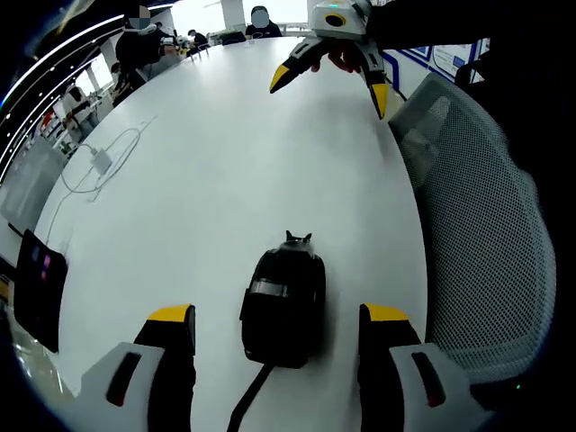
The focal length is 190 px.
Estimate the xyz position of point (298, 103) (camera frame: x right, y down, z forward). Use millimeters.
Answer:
(30, -234, 336)

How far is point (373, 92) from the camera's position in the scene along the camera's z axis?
0.191 meters

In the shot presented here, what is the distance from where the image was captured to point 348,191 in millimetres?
223

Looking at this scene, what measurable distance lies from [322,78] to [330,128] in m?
0.270

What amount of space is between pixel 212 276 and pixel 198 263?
0.024 metres

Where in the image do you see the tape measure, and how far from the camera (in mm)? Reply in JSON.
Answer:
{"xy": [285, 305], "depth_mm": 87}

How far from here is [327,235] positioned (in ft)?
0.643

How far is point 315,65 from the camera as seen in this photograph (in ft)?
0.749

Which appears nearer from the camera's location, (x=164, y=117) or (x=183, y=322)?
(x=183, y=322)

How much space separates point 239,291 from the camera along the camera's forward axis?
0.172m

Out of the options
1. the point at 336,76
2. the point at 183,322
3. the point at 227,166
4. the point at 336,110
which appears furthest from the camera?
the point at 336,76

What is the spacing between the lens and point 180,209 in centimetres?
22.2

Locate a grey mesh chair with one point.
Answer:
[486, 244]

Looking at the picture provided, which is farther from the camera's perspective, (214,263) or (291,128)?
(291,128)

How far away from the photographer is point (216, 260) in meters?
0.188

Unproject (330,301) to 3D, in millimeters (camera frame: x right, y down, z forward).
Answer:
(44, 76, 163)

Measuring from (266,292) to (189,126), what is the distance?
37.5 centimetres

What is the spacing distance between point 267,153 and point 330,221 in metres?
0.135

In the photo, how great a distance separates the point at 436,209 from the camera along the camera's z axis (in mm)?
209
